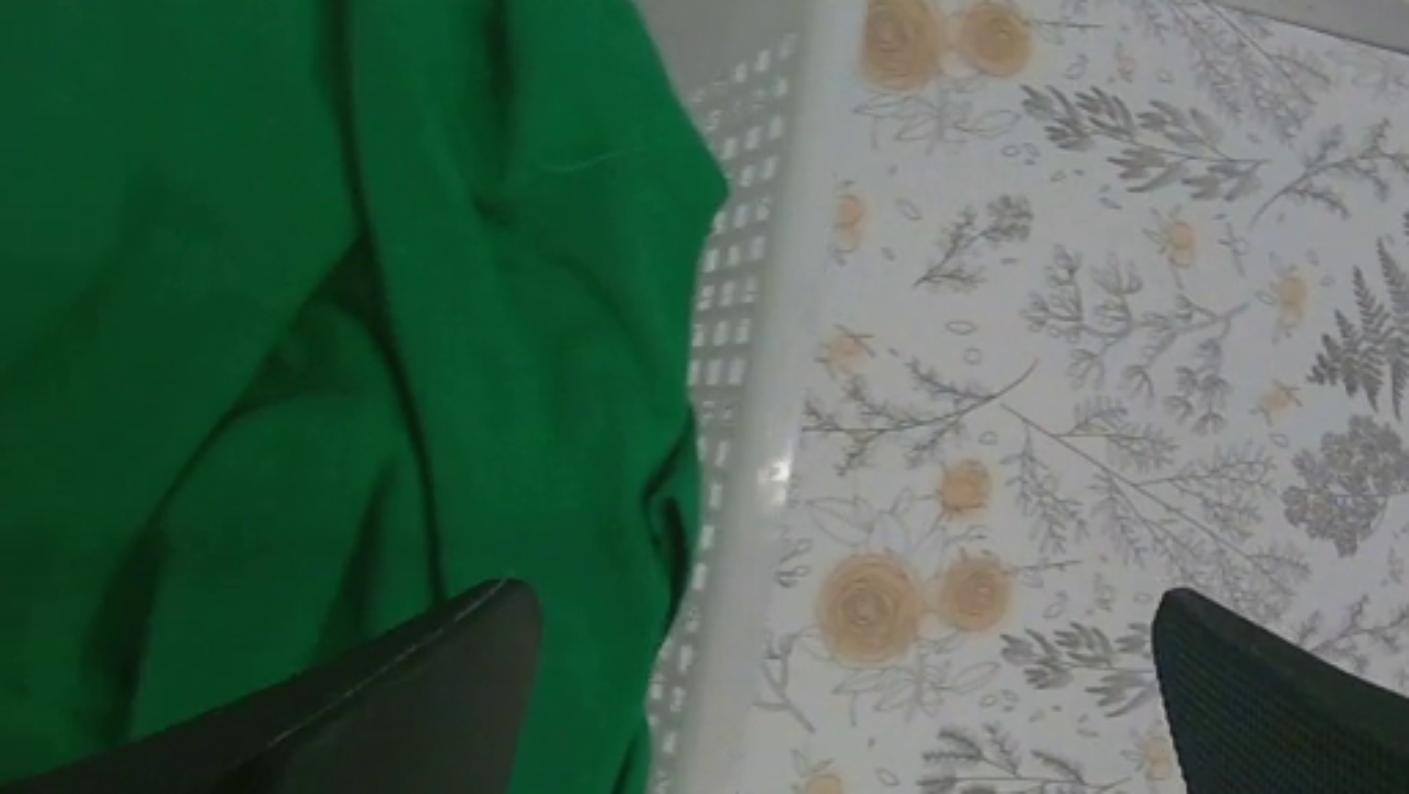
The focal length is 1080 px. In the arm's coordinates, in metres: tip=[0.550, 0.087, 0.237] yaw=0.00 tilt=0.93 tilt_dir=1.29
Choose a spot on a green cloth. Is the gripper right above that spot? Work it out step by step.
Green cloth: pixel (358, 185)
Going straight down, the gripper lands at: (675, 553)
Offset right in the image ≈ -0.069 m
Offset up in the image ≈ 0.078 m
Image right, in the arm's axes = (cos(yaw), sin(yaw)) = (cos(0.00), sin(0.00)) = (1.000, 0.000)
Image up, in the arm's axes = (-sin(yaw), cos(yaw)) = (0.000, 1.000)
Move = offset right * image right + offset up * image up = -0.069 * (1.000, 0.000) + 0.078 * (0.000, 1.000) = (-0.069, 0.078) m
Target = tip + move = (0.550, 0.087) + (-0.069, 0.078) = (0.481, 0.165) m
Length of the move = sqrt((-0.069)^2 + 0.078^2) = 0.104 m
Lined up (within 0.02 m)? 0.104 >= 0.02, so no
